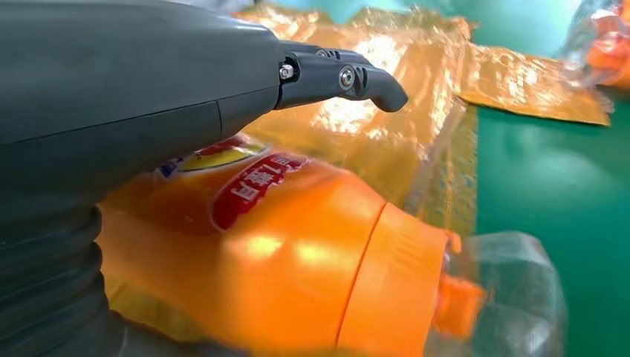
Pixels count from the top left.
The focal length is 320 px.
Operator: how far away is pixel (512,217) from the camera in this shot
Give it in centimetres.
Robot: It's about 20.1 cm away.
Operator: how far away is pixel (522,215) from the camera in this shot
Give it in centimetres.
Robot: It's about 20.2 cm away.
Operator: How far is it from pixel (512,217) over to pixel (522,215)? Give it in centimetres.
Robot: I'd say 0.7 cm.
